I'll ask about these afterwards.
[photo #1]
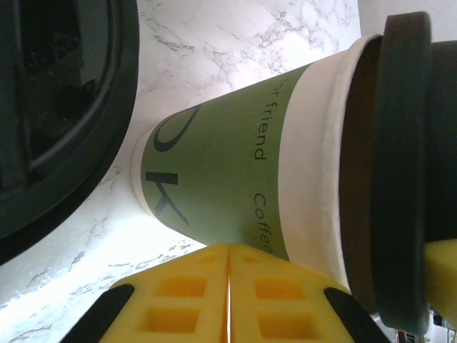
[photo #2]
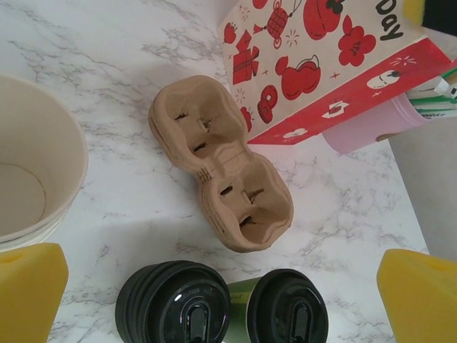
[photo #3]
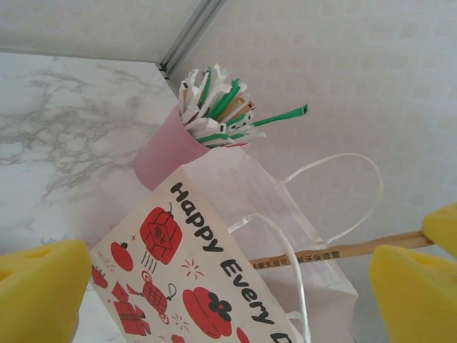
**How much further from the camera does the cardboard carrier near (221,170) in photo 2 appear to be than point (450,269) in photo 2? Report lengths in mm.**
~274 mm

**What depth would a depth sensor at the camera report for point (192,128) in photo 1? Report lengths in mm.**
~110 mm

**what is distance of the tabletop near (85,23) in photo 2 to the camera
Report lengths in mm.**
~388 mm

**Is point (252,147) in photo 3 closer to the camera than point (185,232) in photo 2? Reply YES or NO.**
NO

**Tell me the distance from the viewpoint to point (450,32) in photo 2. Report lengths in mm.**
~234 mm

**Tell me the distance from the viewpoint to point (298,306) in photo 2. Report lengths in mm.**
~286 mm

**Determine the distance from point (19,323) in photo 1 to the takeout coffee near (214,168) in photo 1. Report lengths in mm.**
~96 mm

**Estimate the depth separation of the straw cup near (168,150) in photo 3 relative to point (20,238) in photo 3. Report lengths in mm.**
~104 mm

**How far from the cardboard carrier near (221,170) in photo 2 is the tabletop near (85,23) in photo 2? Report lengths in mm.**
~260 mm

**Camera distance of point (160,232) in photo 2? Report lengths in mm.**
~362 mm

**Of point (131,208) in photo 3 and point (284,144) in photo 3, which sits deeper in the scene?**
point (284,144) in photo 3

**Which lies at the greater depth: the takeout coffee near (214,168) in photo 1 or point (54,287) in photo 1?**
point (54,287) in photo 1

